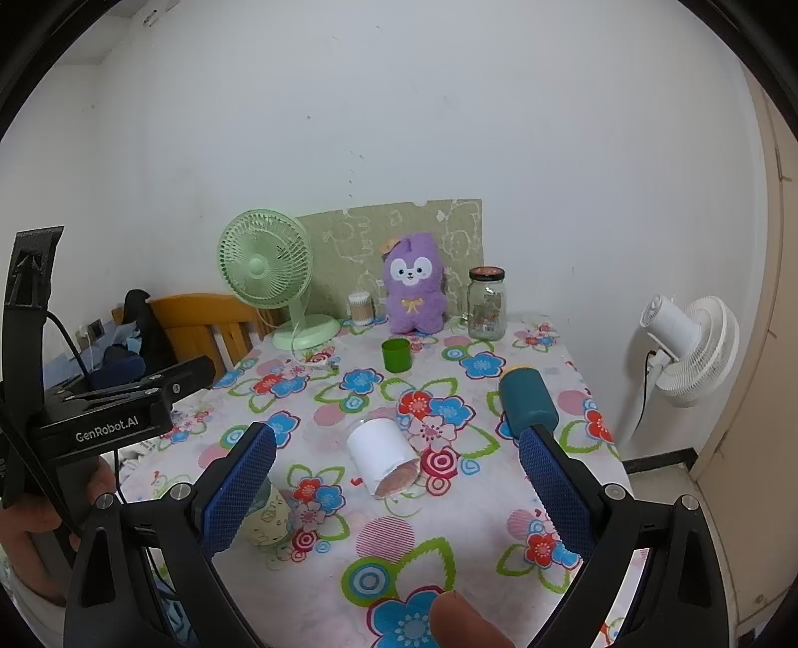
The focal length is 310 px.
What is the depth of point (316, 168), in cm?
65.3
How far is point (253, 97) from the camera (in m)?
0.566
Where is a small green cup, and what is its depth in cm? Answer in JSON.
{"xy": [397, 358], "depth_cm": 54.0}
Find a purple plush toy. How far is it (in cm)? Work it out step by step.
Position in the image: (414, 266)
Edges: (410, 236), (419, 331)
Apparent span = sqrt((419 - 410)^2 + (331 - 236)^2) = 95 px
Real span ≈ 22.0 cm
Depth = focal length * real span / apparent span = 310 * 22.0 / 95 = 71.8 cm
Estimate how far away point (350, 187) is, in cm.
66.6
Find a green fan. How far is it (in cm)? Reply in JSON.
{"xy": [264, 248], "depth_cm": 54.4}
